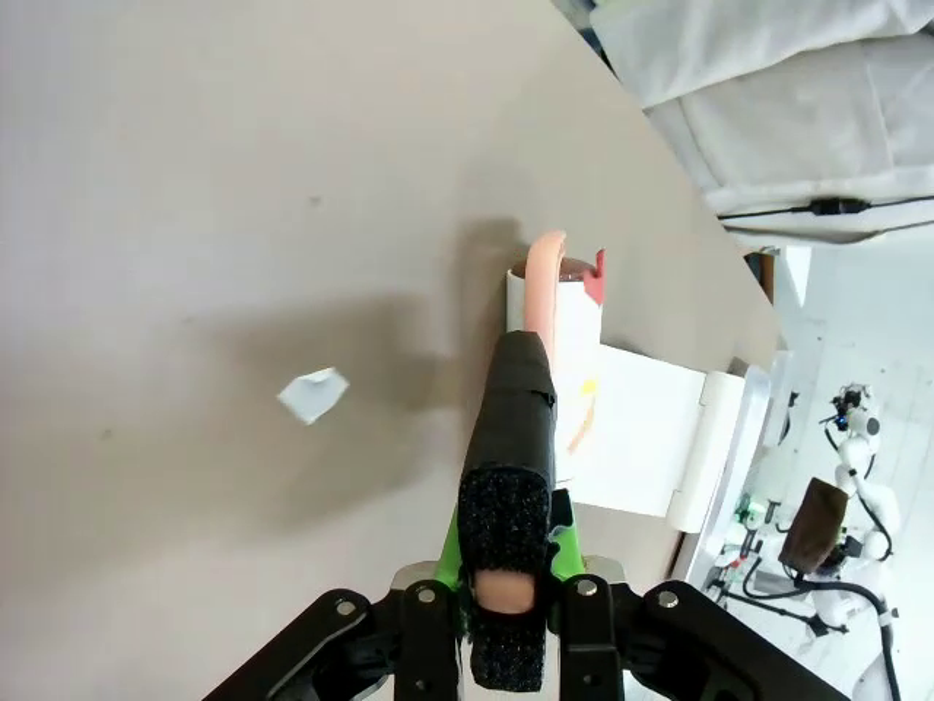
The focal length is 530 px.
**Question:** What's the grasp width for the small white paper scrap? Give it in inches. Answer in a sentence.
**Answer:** A gripper closing on the small white paper scrap needs an opening of about 0.9 in.

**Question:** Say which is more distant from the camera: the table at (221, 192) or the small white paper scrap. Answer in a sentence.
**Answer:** Of the table and the small white paper scrap, the one sitting further away is the small white paper scrap.

